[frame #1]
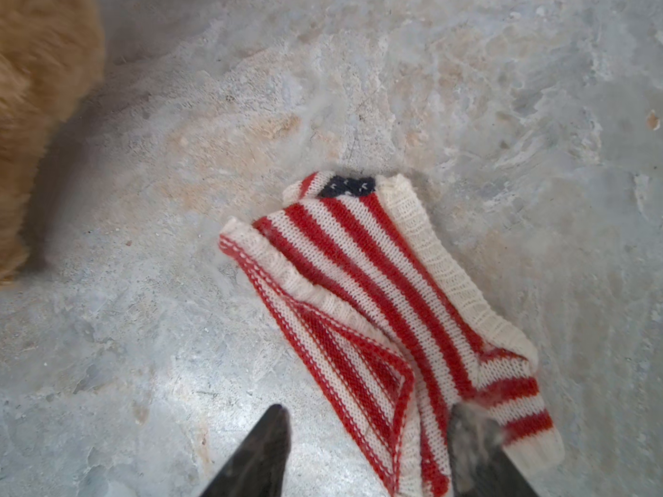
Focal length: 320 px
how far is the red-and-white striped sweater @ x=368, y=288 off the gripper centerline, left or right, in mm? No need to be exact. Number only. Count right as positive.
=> +5
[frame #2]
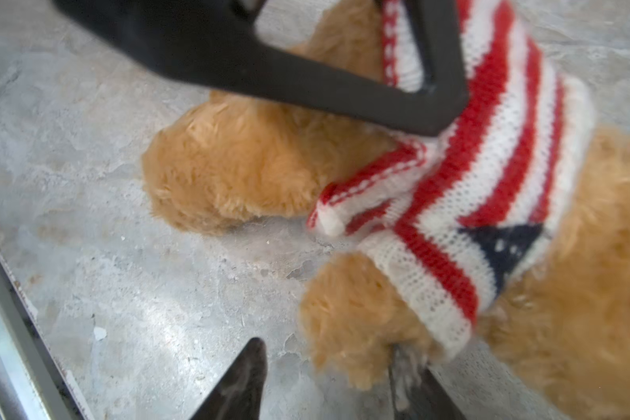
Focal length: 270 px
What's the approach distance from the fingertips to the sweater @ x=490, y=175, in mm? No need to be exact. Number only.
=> 10
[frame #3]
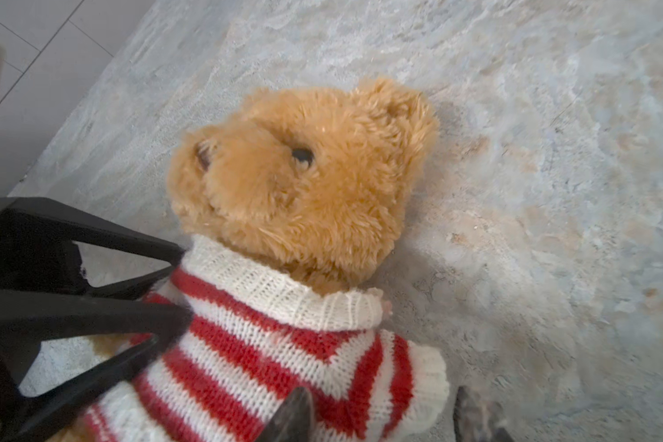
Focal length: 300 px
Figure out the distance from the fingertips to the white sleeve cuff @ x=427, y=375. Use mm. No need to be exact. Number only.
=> 29
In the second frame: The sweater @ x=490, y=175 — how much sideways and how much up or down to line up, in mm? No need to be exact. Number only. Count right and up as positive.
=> (+50, +59)
